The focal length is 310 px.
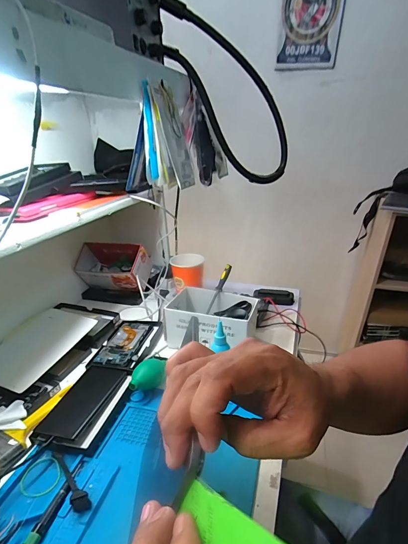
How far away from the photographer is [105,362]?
0.588 metres

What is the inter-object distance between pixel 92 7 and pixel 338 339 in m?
1.668

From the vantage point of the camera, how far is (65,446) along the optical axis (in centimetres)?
40.7

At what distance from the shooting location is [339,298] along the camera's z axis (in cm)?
161.0

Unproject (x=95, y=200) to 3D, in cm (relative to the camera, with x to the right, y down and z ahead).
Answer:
(-23.8, -14.6, 71.0)

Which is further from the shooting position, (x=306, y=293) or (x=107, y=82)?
(x=306, y=293)

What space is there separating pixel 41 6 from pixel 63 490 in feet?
1.850

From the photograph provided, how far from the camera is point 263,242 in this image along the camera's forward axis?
1.590 meters

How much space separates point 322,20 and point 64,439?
1.629 meters

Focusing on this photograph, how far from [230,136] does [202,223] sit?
1.286ft

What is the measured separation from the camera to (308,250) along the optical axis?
149.6cm

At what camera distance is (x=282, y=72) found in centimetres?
141.6

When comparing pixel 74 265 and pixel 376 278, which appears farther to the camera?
pixel 376 278

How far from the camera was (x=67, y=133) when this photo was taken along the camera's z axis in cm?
86.2

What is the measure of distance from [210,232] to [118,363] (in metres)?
1.095

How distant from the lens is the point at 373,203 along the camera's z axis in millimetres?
1252

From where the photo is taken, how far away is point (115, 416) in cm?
47.5

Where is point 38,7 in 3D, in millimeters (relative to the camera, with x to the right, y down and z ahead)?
(-179, -280, 390)

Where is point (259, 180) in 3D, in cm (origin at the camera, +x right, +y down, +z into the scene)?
(13.3, -20.7, 77.6)

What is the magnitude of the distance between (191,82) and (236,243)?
95.0 cm

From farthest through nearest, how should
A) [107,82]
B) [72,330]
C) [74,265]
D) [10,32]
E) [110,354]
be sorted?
[74,265]
[72,330]
[110,354]
[107,82]
[10,32]

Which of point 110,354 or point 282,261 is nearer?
point 110,354

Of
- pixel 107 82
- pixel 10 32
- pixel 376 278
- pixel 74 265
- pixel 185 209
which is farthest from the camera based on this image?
pixel 185 209
